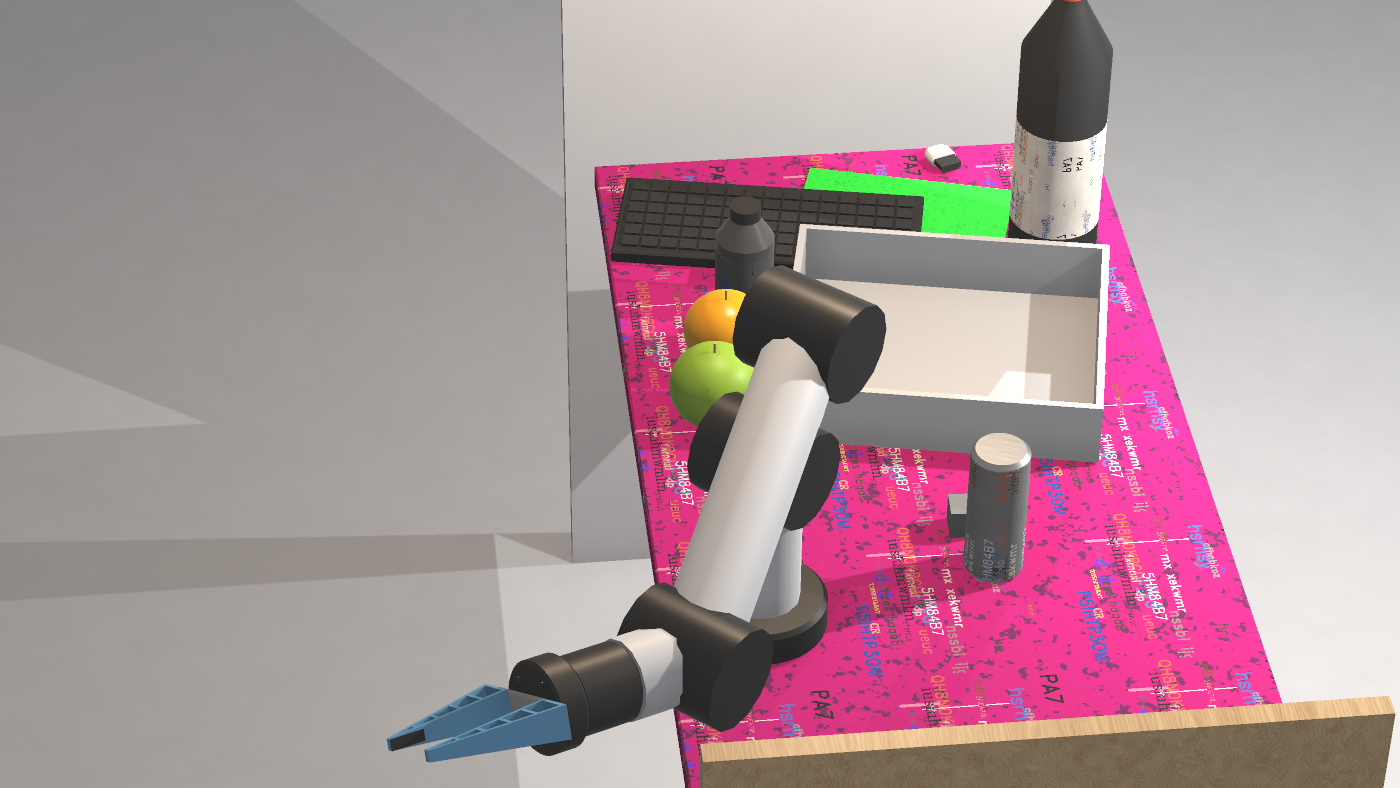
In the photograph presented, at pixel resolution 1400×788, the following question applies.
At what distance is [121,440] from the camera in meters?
4.731

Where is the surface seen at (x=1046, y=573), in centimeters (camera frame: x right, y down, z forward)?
(30.8, 16.0, 335.0)

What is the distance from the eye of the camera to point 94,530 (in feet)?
15.068

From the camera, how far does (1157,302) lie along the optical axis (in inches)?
195.82

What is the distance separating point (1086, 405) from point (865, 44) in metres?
0.822

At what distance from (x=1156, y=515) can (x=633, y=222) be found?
2.107 ft

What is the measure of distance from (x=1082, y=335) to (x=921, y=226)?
22.7 cm

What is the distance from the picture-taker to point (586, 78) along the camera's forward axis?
4.123 m

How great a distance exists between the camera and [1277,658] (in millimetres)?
4423

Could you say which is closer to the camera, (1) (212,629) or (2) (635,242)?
(2) (635,242)

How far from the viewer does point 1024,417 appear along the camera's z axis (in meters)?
3.446

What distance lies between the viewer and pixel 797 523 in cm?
316.8

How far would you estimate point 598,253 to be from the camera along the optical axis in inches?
168.10

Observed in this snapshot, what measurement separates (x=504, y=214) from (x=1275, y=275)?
3.418 feet

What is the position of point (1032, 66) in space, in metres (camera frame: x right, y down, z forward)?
(0.316, -0.311, 3.578)

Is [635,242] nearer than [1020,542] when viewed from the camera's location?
No

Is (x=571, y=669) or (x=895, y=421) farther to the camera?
(x=895, y=421)
